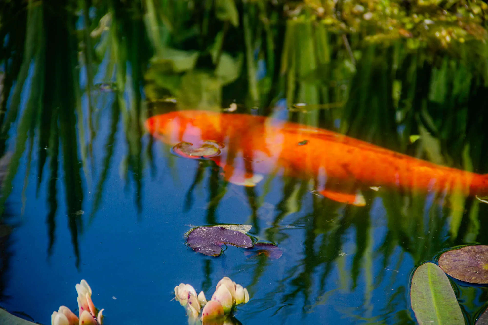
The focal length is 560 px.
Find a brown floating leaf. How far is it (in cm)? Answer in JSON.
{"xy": [216, 239], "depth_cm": 60.8}
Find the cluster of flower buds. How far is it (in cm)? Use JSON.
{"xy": [217, 300], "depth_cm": 52.9}
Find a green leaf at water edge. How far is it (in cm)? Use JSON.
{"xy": [434, 297], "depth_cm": 55.1}
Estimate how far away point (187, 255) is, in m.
0.596
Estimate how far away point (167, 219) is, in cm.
64.6
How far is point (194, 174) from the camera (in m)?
0.728
